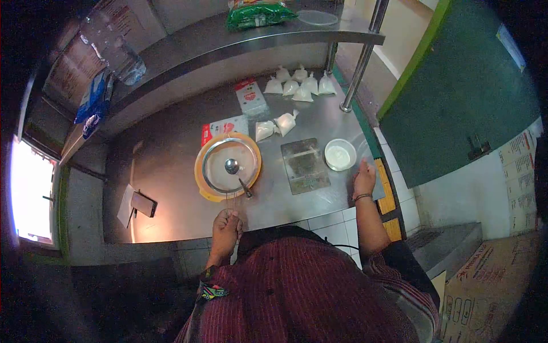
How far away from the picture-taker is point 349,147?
581 mm

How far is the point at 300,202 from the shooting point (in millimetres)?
582

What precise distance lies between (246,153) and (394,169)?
1343 millimetres

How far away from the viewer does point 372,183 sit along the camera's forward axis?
48.4cm

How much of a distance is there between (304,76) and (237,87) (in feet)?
1.018

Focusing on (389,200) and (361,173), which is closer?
(361,173)

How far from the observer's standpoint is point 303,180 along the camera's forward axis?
593mm

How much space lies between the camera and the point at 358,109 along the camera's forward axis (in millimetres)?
1645

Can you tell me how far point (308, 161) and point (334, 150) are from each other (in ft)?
0.321

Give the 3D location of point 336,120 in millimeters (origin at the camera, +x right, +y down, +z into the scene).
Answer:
(234, -233, 676)

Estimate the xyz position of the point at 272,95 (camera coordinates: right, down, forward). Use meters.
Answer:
(-0.034, -0.351, 0.711)

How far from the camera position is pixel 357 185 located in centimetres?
49.8

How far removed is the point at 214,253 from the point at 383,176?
1444 mm

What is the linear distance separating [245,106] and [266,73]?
0.673ft

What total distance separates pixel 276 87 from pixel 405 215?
1.402m

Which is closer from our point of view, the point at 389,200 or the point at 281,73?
the point at 281,73

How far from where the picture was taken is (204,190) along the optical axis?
514 mm

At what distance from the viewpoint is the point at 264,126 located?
0.629 m

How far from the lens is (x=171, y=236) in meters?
0.571

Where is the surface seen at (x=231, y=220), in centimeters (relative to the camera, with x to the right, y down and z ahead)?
(-12.7, 11.4, 43.3)

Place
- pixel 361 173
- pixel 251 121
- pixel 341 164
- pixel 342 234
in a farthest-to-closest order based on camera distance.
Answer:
pixel 342 234
pixel 251 121
pixel 341 164
pixel 361 173

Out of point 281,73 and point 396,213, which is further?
point 396,213

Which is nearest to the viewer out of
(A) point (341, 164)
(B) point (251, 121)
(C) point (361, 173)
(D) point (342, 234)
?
(C) point (361, 173)
